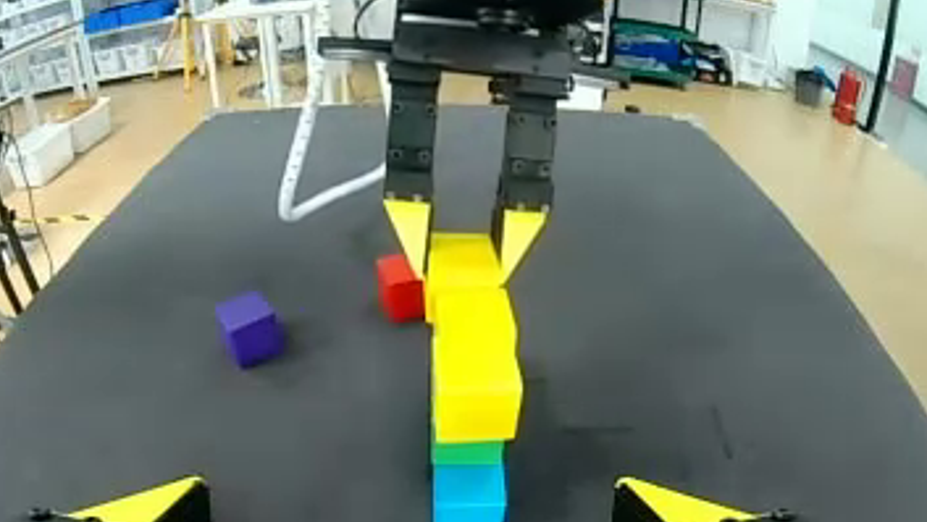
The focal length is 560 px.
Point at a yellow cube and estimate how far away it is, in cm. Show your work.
Pixel: (463, 261)
Opposite edges: (426, 278), (500, 278)
Size in the image = 500 - 426 = 74 px
True size ≈ 3.2 cm
Distance = focal length · true size / size in the image = 560 · 3.2 / 74 = 24.2 cm
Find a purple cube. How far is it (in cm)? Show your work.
Pixel: (248, 323)
Opposite edges: (238, 296), (263, 360)
Size in the image = √((263 - 238)² + (360 - 296)²) = 69 px
True size ≈ 4.1 cm
Distance = focal length · true size / size in the image = 560 · 4.1 / 69 = 33.3 cm
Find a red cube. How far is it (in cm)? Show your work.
Pixel: (400, 287)
Opposite edges: (396, 254), (404, 322)
Size in the image = √((404 - 396)² + (322 - 254)²) = 68 px
True size ≈ 4.4 cm
Distance = focal length · true size / size in the image = 560 · 4.4 / 68 = 36.2 cm
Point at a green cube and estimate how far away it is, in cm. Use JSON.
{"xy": [447, 455], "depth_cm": 22.8}
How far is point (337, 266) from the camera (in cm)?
40.9
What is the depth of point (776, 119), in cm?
316.4
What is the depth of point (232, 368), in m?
0.321
